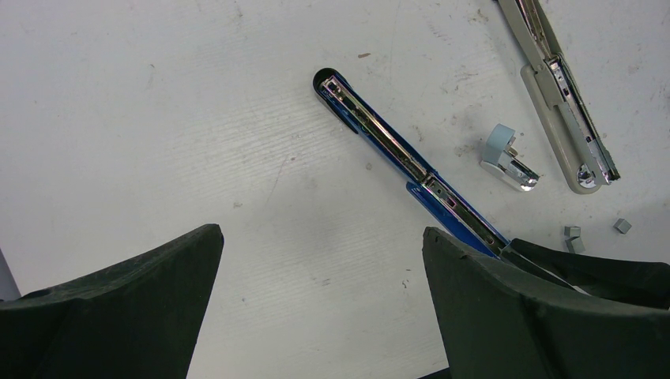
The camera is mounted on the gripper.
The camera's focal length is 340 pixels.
Please give distance of the point at (58, 272) from the point at (223, 208).
1: 17.4 cm
2: 8.7 cm
1
Tell which is farther away: the point at (88, 323) or the point at (501, 193).
1: the point at (501, 193)
2: the point at (88, 323)
1
Is the point at (487, 293) nearer to the camera than the point at (223, 208), or the other way round?
1: the point at (487, 293)
2: the point at (223, 208)
1
